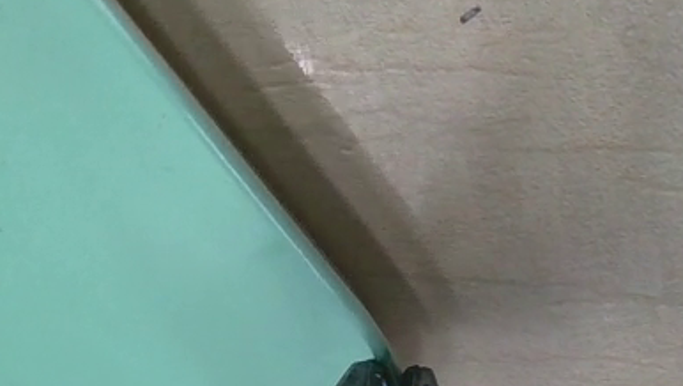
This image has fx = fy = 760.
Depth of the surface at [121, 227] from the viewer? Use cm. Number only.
16.6
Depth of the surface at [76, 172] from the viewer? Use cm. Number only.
16.3
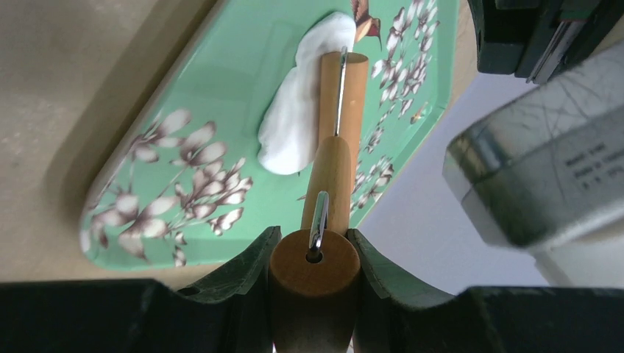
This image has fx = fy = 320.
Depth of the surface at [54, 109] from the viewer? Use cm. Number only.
12.0
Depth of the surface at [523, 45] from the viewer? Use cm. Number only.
10.5
